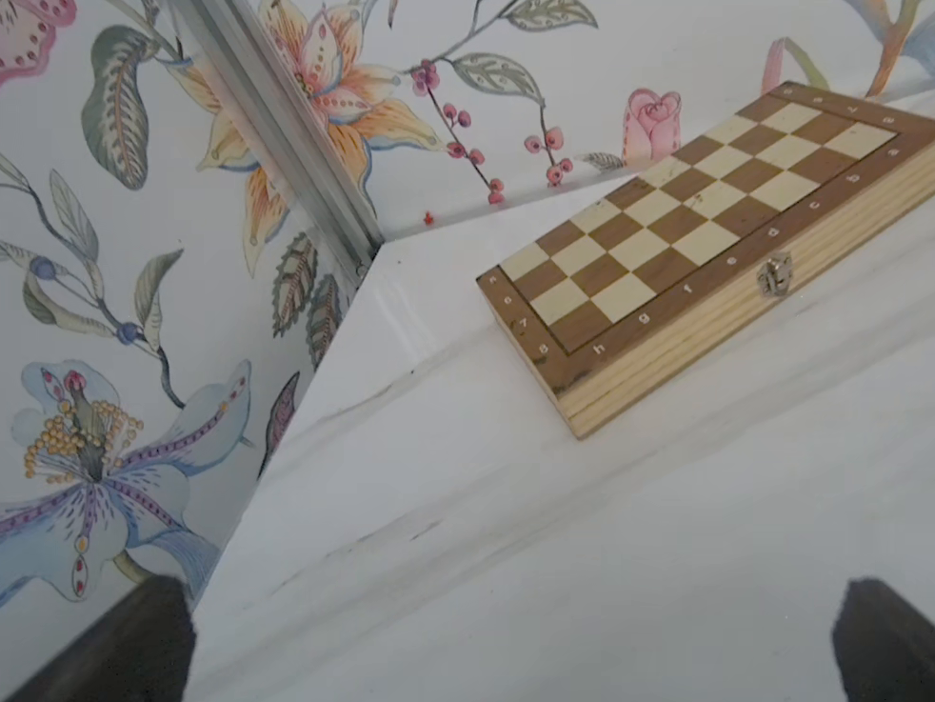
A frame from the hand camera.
> Tell me the sideways distance I'd have to cover to line up with the checkered wooden chessboard box near (716, 235). Answer in mm.
right: 95
> How far ahead of the fingertips is the checkered wooden chessboard box near (716, 235), measured along the gripper's pointing direction (mm)? Number only.
235
